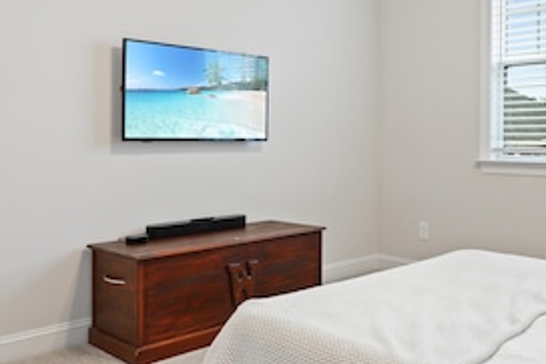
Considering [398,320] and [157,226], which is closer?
[398,320]

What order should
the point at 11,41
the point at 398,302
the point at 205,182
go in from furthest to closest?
the point at 205,182 > the point at 11,41 > the point at 398,302

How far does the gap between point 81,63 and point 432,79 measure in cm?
237

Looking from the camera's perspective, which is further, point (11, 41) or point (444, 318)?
point (11, 41)

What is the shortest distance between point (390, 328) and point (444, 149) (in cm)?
284

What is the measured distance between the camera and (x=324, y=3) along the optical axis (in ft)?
14.8

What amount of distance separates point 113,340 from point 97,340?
0.17m

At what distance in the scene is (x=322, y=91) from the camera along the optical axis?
4582 millimetres

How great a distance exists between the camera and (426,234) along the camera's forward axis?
4615 mm

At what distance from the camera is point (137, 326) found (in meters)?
3.20

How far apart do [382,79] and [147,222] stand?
214 centimetres

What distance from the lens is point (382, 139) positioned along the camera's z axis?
491 centimetres

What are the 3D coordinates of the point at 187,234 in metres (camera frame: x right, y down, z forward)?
(-0.45, 0.28, 3.73)

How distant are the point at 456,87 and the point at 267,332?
2.97 metres

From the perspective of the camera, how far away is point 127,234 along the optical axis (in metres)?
3.72

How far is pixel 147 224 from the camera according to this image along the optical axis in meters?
3.79

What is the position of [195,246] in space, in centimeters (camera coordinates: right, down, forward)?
(-37, 32, 341)

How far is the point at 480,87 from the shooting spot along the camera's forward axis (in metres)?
4.17

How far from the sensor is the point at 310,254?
3.95m

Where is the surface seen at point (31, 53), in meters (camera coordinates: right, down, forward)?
(-1.15, -0.64, 3.31)

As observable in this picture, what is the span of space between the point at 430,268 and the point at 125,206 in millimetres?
1841

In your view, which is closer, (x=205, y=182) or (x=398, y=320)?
(x=398, y=320)

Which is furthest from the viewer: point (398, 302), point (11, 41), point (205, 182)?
point (205, 182)
